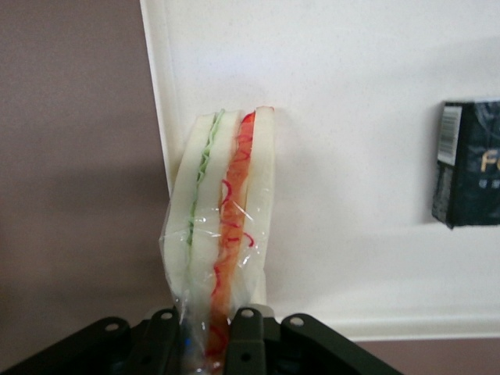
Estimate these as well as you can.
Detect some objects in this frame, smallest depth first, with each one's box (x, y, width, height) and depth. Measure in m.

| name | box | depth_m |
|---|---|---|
| black box | [432, 98, 68, 130] | 0.171 |
| white tray | [141, 0, 359, 340] | 0.184 |

